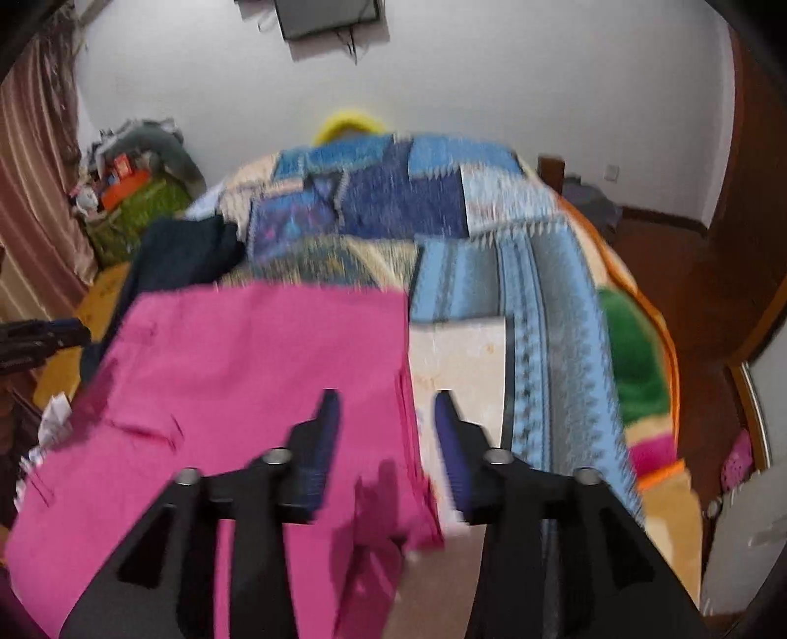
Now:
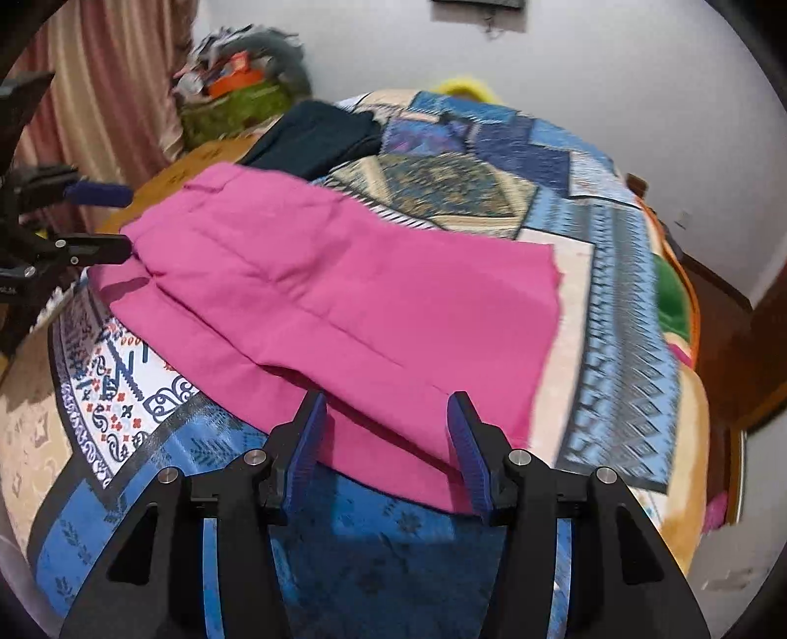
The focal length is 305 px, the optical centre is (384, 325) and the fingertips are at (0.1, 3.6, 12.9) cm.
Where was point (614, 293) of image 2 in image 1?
[546, 394]
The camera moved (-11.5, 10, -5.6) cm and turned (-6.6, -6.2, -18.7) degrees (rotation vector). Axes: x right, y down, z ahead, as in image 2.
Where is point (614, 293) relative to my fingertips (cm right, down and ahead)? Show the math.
In image 1: (546, 394)
Lens distortion: too large to triangulate
Estimated depth ≈ 24.2 cm
Right of the camera ≈ 23.2 cm
Down from the camera ≈ -3.3 cm
From the fingertips = (right, down, depth) - fingertips = (23.2, -3.3, 24.2) - (0.1, 3.6, 12.9) = (23.1, -6.9, 11.3) cm
Would closing now pinch that exact spot? no
